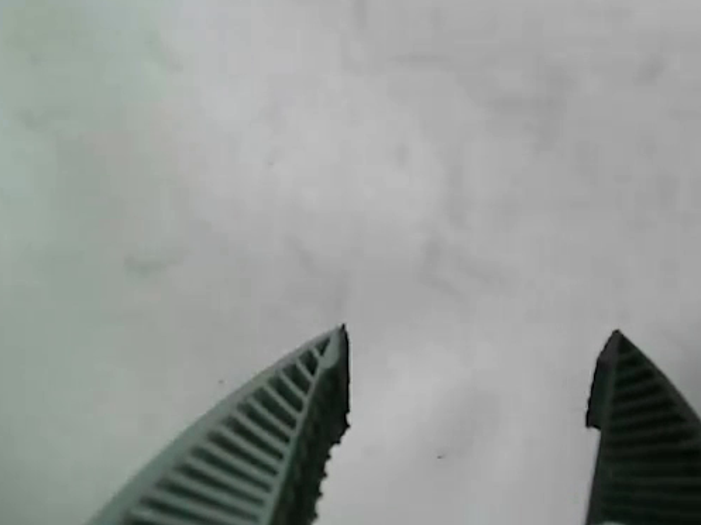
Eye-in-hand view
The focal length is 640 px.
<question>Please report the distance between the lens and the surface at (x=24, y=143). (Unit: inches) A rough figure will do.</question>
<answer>The surface at (x=24, y=143) sits about 6in away.</answer>
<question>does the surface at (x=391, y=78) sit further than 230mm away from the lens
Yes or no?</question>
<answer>No</answer>
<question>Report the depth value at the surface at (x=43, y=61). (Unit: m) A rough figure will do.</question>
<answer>Close to 0.15m.</answer>
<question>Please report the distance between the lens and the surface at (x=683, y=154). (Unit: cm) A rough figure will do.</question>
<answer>13cm.</answer>
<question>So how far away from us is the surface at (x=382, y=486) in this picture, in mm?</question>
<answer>Its depth is about 146mm.</answer>
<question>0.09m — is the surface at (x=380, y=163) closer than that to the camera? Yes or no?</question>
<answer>No</answer>
